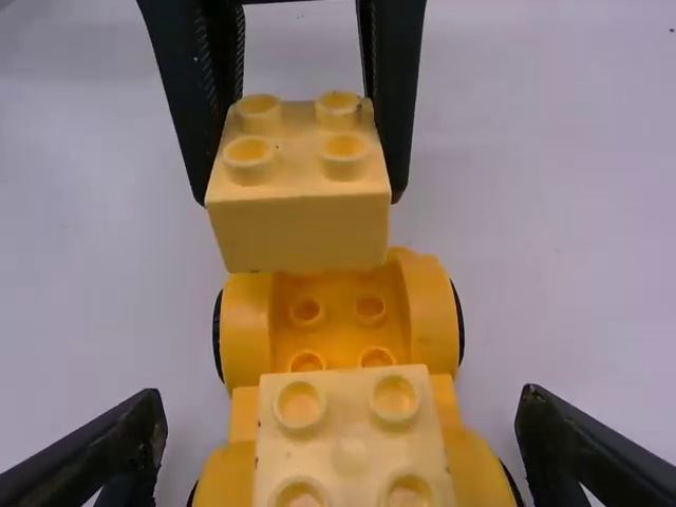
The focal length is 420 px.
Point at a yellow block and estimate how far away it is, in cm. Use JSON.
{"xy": [388, 314], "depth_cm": 10.3}
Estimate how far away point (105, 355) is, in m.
0.125
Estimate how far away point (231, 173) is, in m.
0.076
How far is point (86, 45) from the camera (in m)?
0.283
